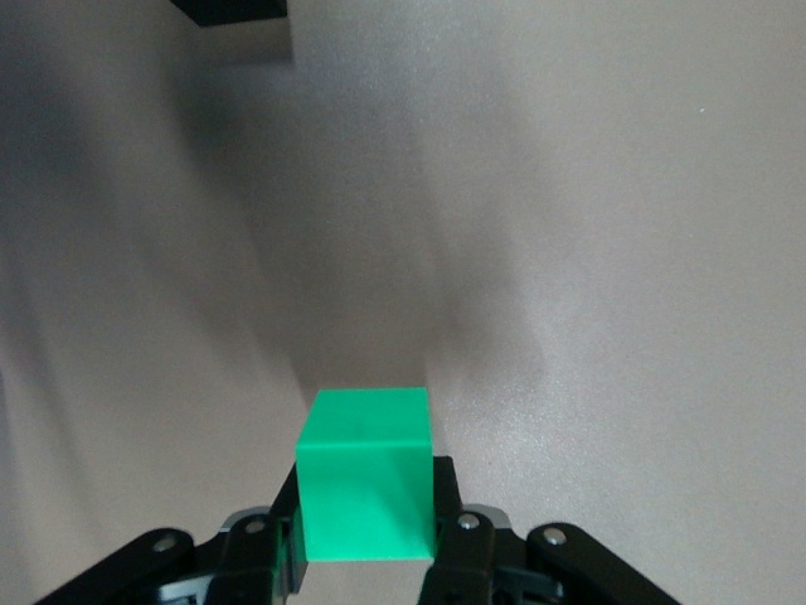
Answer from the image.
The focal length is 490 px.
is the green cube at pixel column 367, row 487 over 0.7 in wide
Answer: Yes.
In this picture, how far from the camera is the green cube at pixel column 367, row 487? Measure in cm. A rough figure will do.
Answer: 12
